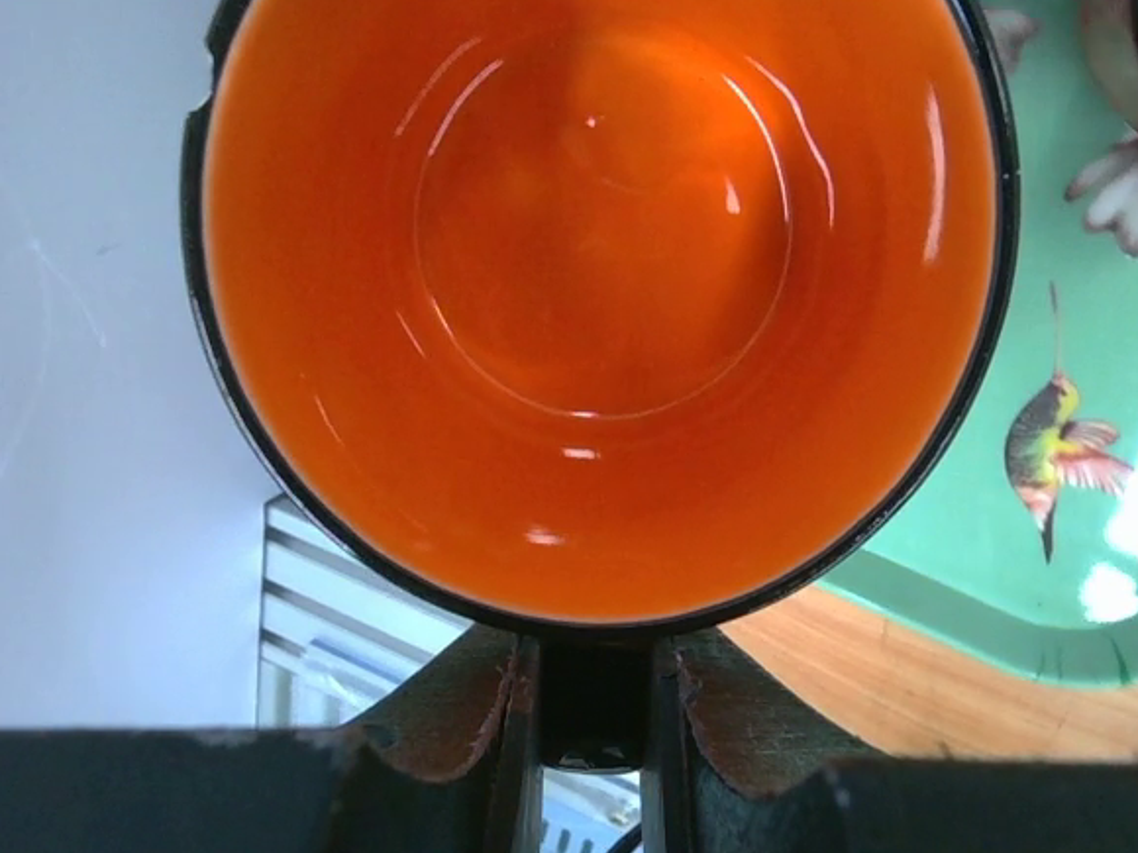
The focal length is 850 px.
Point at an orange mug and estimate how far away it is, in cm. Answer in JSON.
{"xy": [599, 222], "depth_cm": 12.6}
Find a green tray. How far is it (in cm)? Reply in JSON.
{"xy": [1101, 614], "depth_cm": 25.8}
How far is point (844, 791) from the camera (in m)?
0.04
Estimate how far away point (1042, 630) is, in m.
0.27
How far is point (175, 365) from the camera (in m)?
0.29
